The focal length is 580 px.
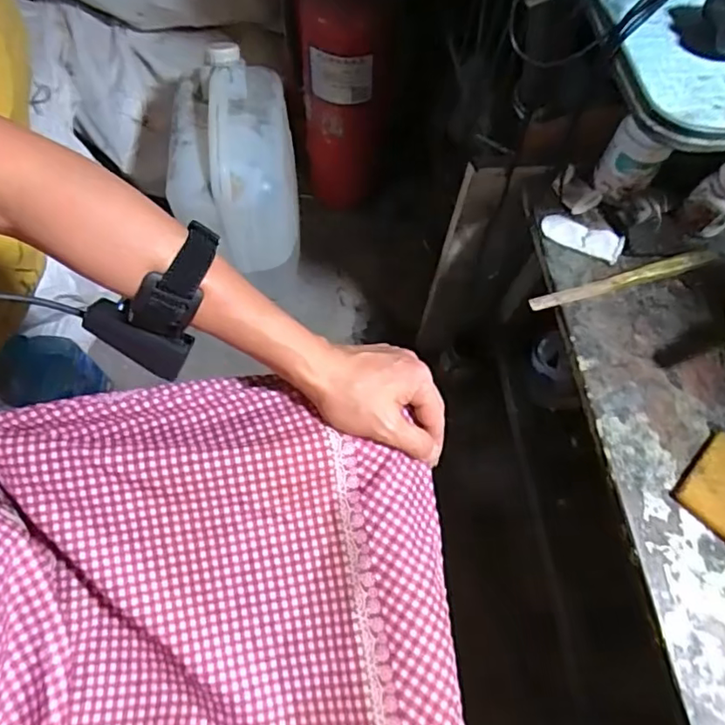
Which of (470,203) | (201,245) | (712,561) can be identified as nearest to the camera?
(201,245)

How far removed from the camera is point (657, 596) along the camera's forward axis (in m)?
0.439

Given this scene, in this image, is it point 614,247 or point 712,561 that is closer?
point 712,561

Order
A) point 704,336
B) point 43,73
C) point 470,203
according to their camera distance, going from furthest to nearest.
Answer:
point 43,73 → point 470,203 → point 704,336

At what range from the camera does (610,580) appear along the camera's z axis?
0.787 metres

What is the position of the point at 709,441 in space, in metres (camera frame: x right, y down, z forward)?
(0.270, 0.059, 0.474)

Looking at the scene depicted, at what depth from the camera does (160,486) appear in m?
0.374

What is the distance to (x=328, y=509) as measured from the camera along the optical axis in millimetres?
395

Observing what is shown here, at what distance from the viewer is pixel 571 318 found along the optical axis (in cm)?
51.4

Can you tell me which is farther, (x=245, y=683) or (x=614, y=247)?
(x=614, y=247)

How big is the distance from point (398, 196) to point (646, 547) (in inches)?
30.66

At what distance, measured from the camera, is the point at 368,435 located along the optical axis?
1.278 ft

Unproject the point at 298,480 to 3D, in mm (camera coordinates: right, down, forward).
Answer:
(-43, 76, 389)

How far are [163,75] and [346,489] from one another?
802 mm

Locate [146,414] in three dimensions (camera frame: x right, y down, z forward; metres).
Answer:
(-0.150, 0.034, 0.398)

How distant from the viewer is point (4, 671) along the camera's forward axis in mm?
336

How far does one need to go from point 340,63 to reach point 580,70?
1.107 ft

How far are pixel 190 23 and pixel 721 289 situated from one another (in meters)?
0.817

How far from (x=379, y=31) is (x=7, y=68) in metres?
0.434

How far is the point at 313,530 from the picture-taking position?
15.55 inches

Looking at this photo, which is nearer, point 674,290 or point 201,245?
point 201,245

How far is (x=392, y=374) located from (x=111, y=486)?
19.3 cm

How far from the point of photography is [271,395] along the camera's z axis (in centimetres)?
41.1
